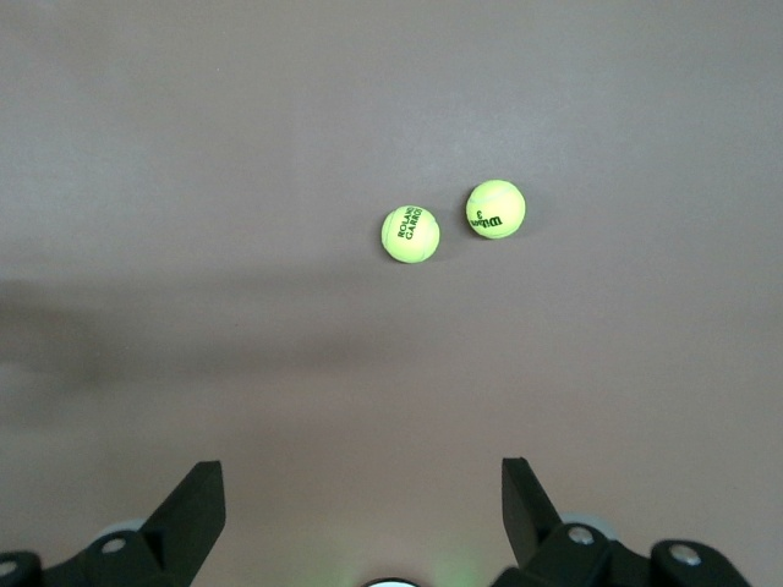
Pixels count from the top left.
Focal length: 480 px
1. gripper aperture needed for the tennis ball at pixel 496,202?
approx. 66 mm
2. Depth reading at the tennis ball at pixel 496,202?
approx. 531 mm
